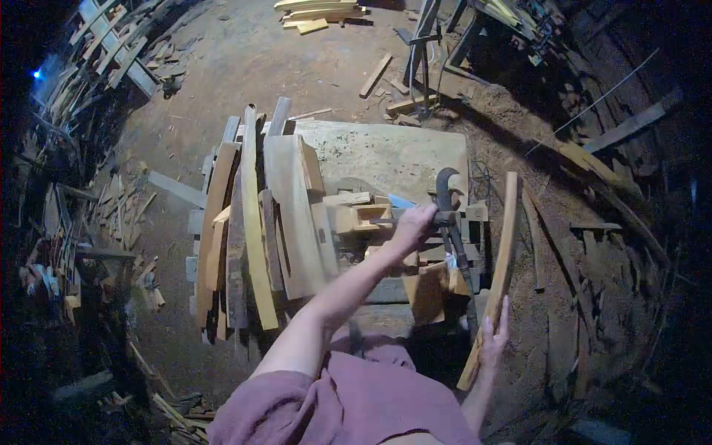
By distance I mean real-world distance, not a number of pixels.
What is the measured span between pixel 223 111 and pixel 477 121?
77.33 inches

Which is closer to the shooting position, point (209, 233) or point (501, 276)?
point (501, 276)

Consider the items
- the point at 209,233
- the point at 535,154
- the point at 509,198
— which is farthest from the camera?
the point at 535,154

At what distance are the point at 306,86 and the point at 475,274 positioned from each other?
5.261 ft

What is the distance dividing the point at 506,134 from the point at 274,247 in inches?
76.01

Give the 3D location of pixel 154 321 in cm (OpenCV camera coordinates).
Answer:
(-154.7, 75.6, 110.5)

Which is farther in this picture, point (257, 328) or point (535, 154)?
point (535, 154)

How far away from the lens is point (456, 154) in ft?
2.401

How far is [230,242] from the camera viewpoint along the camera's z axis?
0.535 m

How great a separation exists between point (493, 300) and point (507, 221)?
14.4cm

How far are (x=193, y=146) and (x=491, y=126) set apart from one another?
7.626ft

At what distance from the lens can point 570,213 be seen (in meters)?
1.270

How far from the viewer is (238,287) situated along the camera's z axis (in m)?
0.534

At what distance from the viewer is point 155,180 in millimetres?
667

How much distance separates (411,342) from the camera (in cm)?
59.1

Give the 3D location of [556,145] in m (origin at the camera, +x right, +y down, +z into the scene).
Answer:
(1.962, -0.769, 1.490)

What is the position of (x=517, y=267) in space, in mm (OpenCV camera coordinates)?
(1121, 304, 1278)

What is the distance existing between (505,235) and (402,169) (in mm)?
429

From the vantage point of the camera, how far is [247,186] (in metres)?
0.555

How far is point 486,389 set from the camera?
11.30 inches

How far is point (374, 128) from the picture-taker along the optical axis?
72.5 centimetres

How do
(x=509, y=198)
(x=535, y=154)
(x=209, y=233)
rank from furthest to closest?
(x=535, y=154), (x=209, y=233), (x=509, y=198)

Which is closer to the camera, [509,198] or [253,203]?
[509,198]
